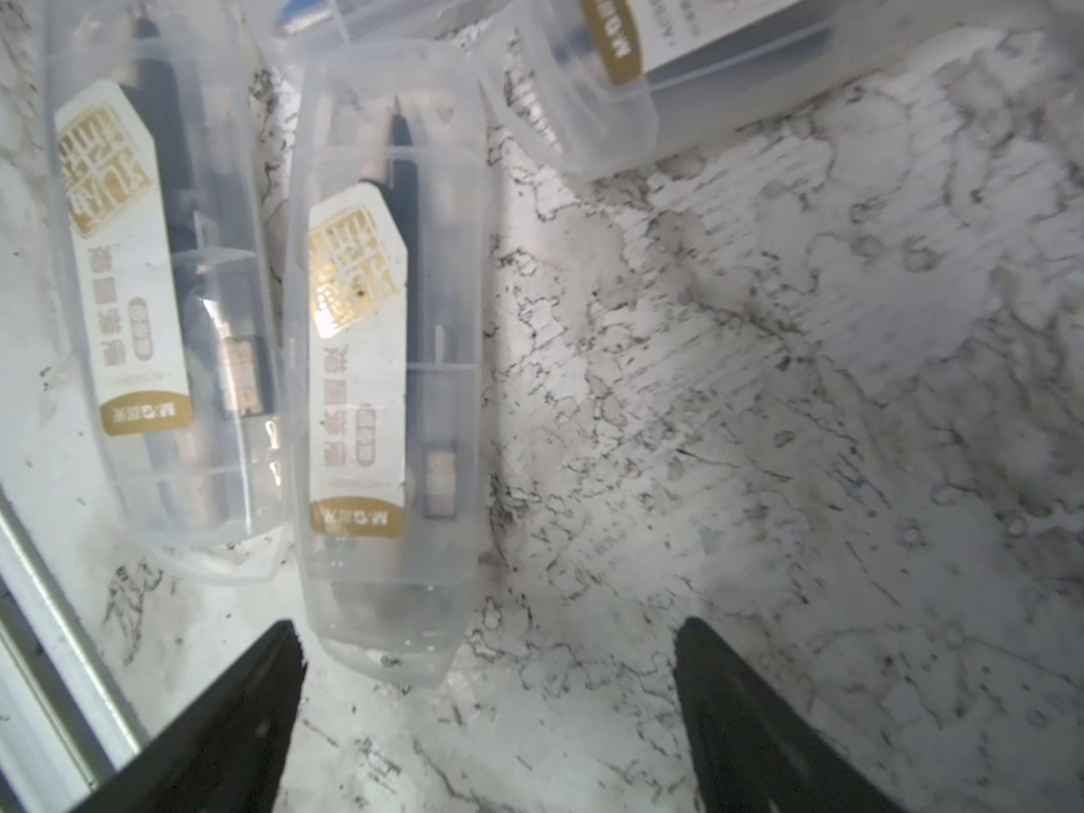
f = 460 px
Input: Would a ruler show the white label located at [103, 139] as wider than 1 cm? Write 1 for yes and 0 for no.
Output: 1
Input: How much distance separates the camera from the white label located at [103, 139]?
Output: 10 cm
